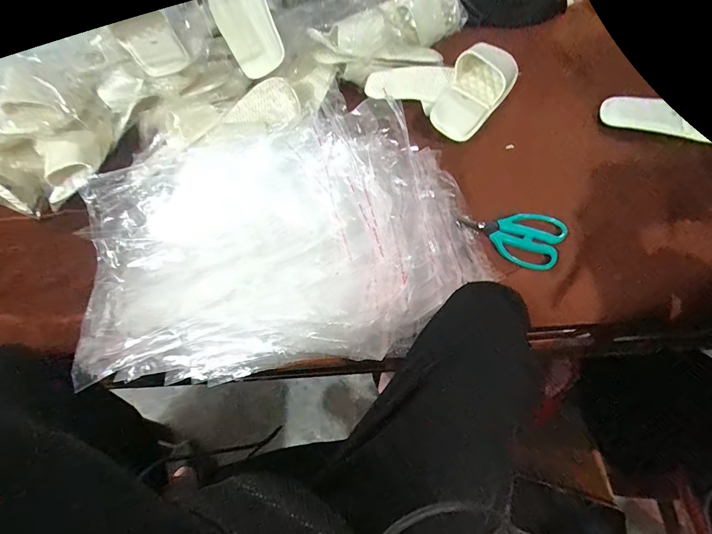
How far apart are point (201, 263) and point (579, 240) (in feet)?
1.663

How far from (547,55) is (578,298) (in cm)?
58.3

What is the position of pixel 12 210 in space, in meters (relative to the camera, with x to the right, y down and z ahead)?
(-0.681, -0.112, 0.723)

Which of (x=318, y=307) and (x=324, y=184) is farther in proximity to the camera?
(x=324, y=184)

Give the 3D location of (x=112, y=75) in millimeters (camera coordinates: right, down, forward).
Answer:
(-515, -405, 770)

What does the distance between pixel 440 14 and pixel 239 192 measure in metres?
0.574

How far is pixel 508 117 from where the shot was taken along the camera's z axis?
24.56 inches

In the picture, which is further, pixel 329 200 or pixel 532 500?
pixel 532 500

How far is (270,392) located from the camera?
3.975 feet

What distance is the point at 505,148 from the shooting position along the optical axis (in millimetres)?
599

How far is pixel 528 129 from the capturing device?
0.611 m

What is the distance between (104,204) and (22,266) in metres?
0.345

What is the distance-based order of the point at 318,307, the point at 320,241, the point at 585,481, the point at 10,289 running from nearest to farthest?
the point at 318,307 → the point at 320,241 → the point at 585,481 → the point at 10,289

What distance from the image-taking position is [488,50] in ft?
2.145

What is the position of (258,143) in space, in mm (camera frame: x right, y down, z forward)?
(-146, -186, 549)

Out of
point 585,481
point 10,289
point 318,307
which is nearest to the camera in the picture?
point 318,307

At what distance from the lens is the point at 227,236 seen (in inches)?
21.26

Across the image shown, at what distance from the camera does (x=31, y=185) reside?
74.8 cm

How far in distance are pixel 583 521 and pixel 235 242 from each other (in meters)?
0.668

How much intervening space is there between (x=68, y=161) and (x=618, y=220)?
99.4 cm

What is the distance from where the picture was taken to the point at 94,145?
0.751 m

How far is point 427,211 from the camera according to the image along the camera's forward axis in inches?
19.26

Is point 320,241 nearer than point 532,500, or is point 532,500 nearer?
point 320,241
